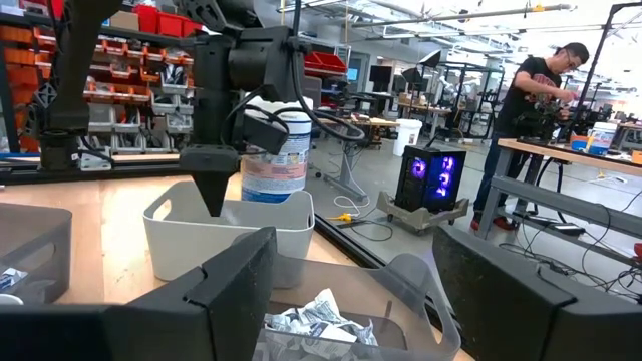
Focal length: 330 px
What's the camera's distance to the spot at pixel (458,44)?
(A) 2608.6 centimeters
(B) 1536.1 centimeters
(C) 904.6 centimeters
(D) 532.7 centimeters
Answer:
(D)
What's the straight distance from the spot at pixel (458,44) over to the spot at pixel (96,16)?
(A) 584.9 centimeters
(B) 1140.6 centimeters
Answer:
(A)
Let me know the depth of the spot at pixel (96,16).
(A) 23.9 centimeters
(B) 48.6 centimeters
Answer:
(B)
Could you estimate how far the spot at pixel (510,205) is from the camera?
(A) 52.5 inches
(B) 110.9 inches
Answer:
(B)
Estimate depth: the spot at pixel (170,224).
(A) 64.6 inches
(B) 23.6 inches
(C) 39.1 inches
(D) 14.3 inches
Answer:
(D)
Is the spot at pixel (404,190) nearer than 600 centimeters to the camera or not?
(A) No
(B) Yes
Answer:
(B)
